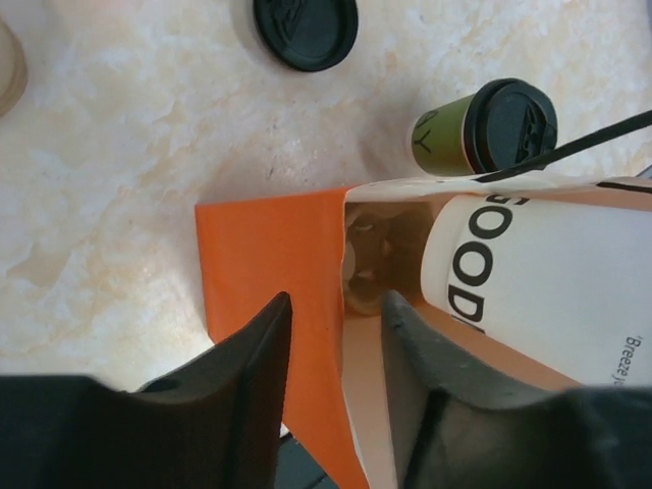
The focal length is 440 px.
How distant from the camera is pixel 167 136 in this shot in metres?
0.351

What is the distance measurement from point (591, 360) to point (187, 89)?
1.082 ft

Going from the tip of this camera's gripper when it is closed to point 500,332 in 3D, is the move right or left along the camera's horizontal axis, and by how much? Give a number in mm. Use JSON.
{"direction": "right", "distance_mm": 73}

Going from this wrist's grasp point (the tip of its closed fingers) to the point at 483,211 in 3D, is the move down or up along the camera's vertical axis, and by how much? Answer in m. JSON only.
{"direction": "up", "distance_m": 0.034}

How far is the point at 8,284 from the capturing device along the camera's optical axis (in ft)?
1.041

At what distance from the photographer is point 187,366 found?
8.6 centimetres

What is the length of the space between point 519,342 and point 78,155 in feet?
1.046

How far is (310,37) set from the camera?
1.237ft

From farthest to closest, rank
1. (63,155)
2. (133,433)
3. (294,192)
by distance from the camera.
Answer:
1. (294,192)
2. (63,155)
3. (133,433)

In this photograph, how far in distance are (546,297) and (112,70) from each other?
0.329 m

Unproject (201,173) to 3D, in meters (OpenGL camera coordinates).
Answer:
(-0.103, 0.058, -0.365)

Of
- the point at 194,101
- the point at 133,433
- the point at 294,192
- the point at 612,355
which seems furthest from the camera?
the point at 294,192

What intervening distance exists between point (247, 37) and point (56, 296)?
255mm

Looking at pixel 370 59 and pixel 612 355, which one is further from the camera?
pixel 370 59

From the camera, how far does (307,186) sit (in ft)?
1.335

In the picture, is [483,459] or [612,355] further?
[612,355]

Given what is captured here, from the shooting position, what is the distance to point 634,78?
595 mm

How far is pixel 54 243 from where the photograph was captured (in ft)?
1.072

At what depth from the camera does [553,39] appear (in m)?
0.520

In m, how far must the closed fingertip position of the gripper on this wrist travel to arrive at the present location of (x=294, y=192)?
0.264

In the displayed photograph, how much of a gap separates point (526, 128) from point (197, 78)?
27.1 cm

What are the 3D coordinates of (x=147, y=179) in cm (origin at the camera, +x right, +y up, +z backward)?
(-14.0, 5.1, -34.9)

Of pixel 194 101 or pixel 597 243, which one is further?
pixel 194 101

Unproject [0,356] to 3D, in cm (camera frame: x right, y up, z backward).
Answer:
(-23.5, -8.1, -32.1)

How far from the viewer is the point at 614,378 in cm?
15.3

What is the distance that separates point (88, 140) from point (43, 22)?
0.082 metres

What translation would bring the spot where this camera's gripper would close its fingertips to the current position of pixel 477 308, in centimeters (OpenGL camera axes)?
(6.5, -0.9, -4.8)
